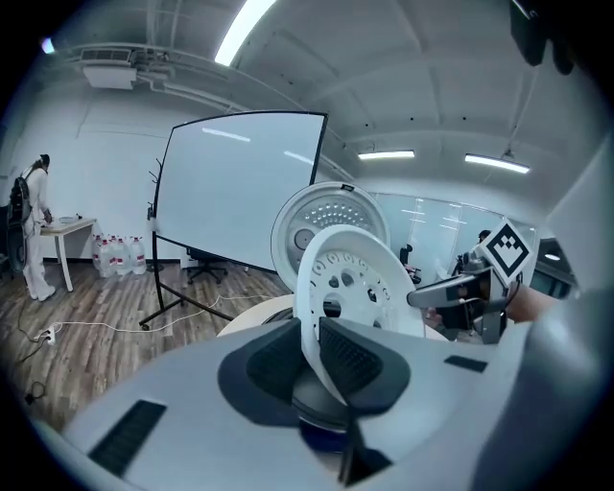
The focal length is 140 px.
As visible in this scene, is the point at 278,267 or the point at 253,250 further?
the point at 253,250

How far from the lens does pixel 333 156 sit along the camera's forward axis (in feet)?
12.355

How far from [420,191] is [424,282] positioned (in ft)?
7.381

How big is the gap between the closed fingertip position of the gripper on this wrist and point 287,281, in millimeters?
190

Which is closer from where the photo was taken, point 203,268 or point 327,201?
point 327,201

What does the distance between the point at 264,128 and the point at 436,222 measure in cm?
387.8

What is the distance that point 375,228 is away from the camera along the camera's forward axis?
12.33 inches

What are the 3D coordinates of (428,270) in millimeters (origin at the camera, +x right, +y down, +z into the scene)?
(2861, 540, 2820)

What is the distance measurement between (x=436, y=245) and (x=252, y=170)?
3.890 metres

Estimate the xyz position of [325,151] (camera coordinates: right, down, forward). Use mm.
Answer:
(509, -2693, 3549)

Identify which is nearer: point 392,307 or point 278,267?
point 392,307

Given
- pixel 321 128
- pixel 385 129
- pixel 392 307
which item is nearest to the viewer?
pixel 392 307

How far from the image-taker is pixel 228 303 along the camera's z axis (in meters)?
1.553

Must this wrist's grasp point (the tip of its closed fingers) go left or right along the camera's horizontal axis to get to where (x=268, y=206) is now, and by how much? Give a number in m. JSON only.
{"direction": "left", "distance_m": 0.205}

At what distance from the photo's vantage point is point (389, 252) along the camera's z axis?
0.181m

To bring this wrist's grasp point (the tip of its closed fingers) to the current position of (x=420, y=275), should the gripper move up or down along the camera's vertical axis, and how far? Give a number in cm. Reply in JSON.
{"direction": "down", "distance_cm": 61.3}

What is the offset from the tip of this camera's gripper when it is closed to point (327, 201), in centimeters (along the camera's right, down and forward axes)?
(3.4, -15.0, 18.2)

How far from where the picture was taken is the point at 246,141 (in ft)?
2.132

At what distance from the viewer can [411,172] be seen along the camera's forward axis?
10.051 ft

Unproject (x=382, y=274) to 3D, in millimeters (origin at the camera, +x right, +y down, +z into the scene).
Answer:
(106, 38, 190)

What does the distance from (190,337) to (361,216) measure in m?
1.556

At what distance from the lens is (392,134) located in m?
2.399

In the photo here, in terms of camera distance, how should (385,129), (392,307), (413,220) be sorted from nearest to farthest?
(392,307) → (385,129) → (413,220)

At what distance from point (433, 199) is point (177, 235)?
14.788ft

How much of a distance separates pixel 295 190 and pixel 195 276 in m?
2.062

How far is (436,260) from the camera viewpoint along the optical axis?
106.64 inches

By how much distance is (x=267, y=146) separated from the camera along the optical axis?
64.4 cm
